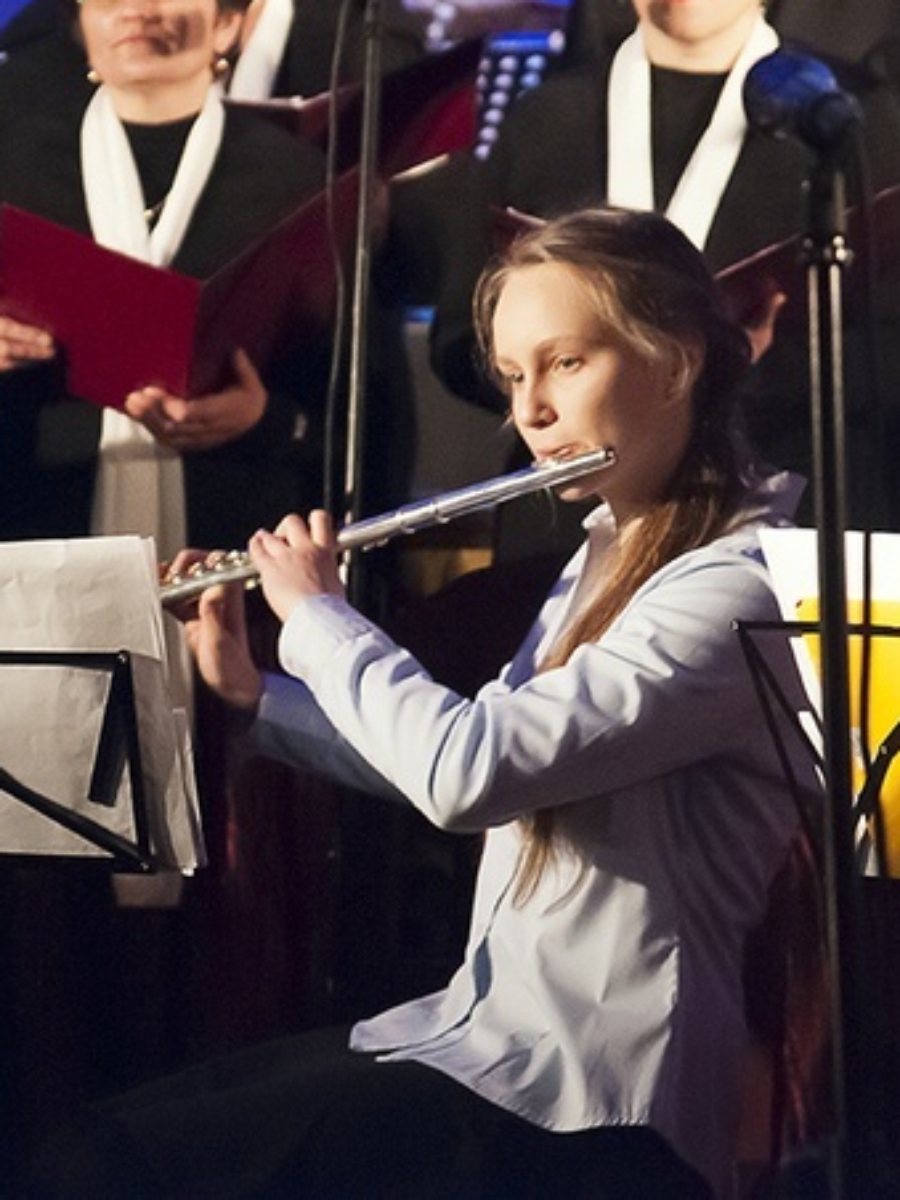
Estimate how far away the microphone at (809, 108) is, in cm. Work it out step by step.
Edges: (747, 76), (859, 123)
Actual span across the line of sight ~ 10.3 cm
Apparent span = sqrt((859 - 747)**2 + (123 - 76)**2) = 121 px
Focal length ~ 5580 px
Distance from the camera = focal length * actual span / apparent span = 5580 * 10.3 / 121 = 475.0 cm
